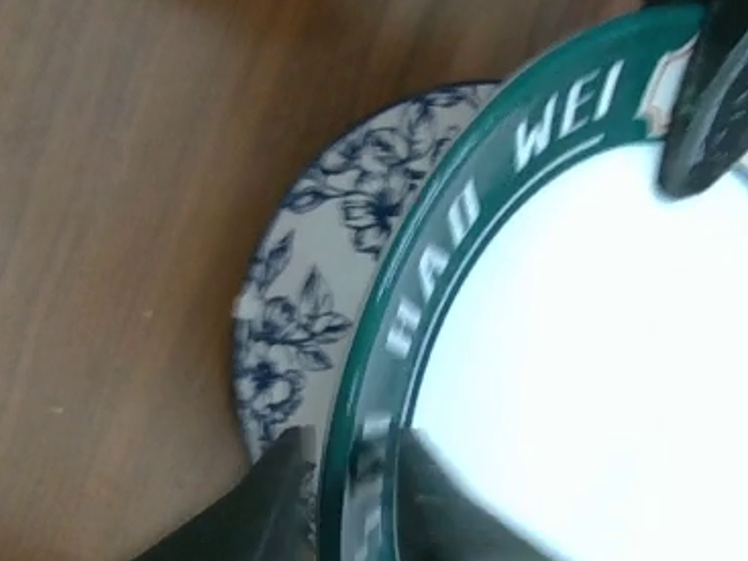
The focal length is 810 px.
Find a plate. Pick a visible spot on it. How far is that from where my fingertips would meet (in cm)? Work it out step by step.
Where the fingertips would meet: pixel (347, 443), depth: about 14.9 cm
Plate: pixel (300, 302), depth: about 30.9 cm
Ahead = object depth - fingertip depth = 30.9 - 14.9 = 16.0 cm
Right of the fingertips: about -1.9 cm
Down from the fingertips: about -3.5 cm
Total distance = sqrt(ahead^2 + right^2 + down^2) = sqrt(16.0^2 + (-1.9)^2 + (-3.5)^2) = 16.5 cm
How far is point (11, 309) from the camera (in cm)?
28.9
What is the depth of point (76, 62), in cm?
28.4
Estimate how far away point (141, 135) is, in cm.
29.4
